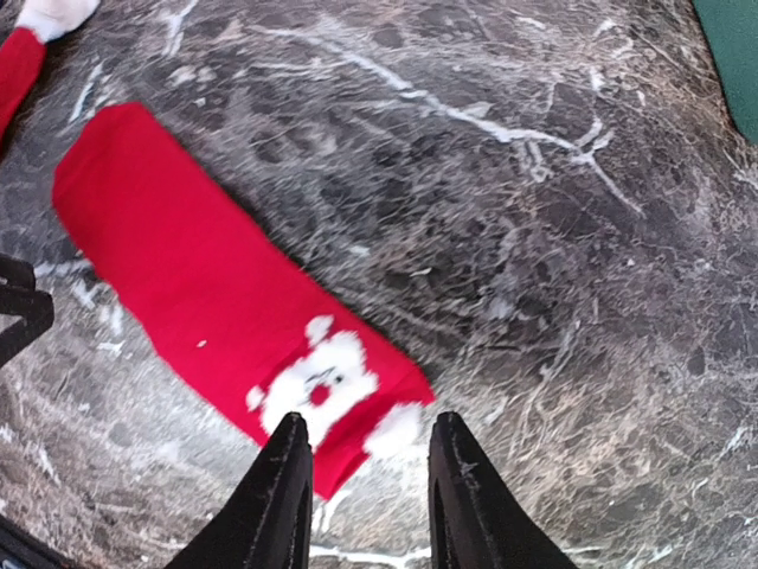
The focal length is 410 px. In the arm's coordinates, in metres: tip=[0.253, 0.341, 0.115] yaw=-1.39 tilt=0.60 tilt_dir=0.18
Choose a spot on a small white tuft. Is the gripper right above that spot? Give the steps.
Small white tuft: at (398, 429)
Going straight down, the gripper lands at: (373, 352)
Error right in the picture ≈ 0.012 m
Error up in the picture ≈ -0.037 m
Picture right, in the arm's axes = (cos(yaw), sin(yaw)) = (cos(-1.39), sin(-1.39)) = (0.180, -0.984)
Picture up, in the arm's axes = (-sin(yaw), cos(yaw)) = (0.984, 0.180)
Move = error right * picture right + error up * picture up = 0.012 * (0.180, -0.984) + (-0.037) * (0.984, 0.180) = (-0.034, -0.018) m
Target = tip + move = (0.253, 0.341) + (-0.034, -0.018) = (0.219, 0.323) m
Length of the move = sqrt((-0.034)^2 + (-0.018)^2) = 0.038 m
Lined up (within 0.02 m)? 0.038 >= 0.02, so no
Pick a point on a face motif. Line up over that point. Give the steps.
Face motif: at (327, 382)
Going straight down, the gripper lands at: (373, 352)
Error right in the picture ≈ -0.020 m
Error up in the picture ≈ -0.014 m
Picture right, in the arm's axes = (cos(yaw), sin(yaw)) = (cos(-1.39), sin(-1.39)) = (0.180, -0.984)
Picture up, in the arm's axes = (-sin(yaw), cos(yaw)) = (0.984, 0.180)
Move = error right * picture right + error up * picture up = -0.020 * (0.180, -0.984) + (-0.014) * (0.984, 0.180) = (-0.017, 0.017) m
Target = tip + move = (0.253, 0.341) + (-0.017, 0.017) = (0.236, 0.358) m
Length of the move = sqrt((-0.017)^2 + 0.017^2) = 0.024 m
Lined up before moving (within 0.02 m)? 0.024 >= 0.02, so no
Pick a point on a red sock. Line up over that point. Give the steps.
Red sock: at (241, 323)
Going straight down, the gripper lands at: (373, 352)
Error right in the picture ≈ -0.060 m
Error up in the picture ≈ 0.012 m
Picture right, in the arm's axes = (cos(yaw), sin(yaw)) = (cos(-1.39), sin(-1.39)) = (0.180, -0.984)
Picture up, in the arm's axes = (-sin(yaw), cos(yaw)) = (0.984, 0.180)
Move = error right * picture right + error up * picture up = -0.060 * (0.180, -0.984) + 0.012 * (0.984, 0.180) = (0.001, 0.061) m
Target = tip + move = (0.253, 0.341) + (0.001, 0.061) = (0.254, 0.402) m
Length of the move = sqrt(0.001^2 + 0.061^2) = 0.061 m
Lined up before moving (within 0.02 m)? 0.061 >= 0.02, so no
